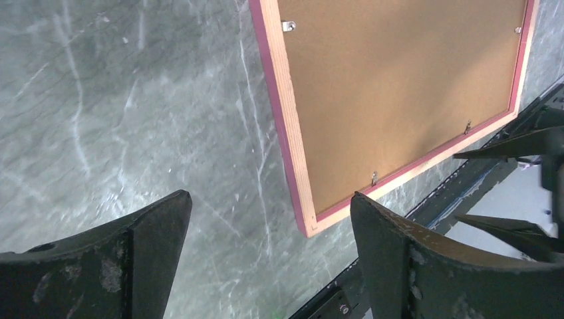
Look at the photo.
depth of pixel [338, 153]: 323 mm
pixel [73, 209]–pixel [338, 153] distance: 252 mm
pixel [73, 209] depth estimate: 220 mm
Euclidean distance pixel [308, 57] to pixel [207, 266]: 232 mm
pixel [333, 56] z distance from camera: 281 mm
depth at pixel [356, 112]: 320 mm
distance camera to pixel [207, 266]: 297 mm
lens-to-pixel [312, 88] distance: 279 mm
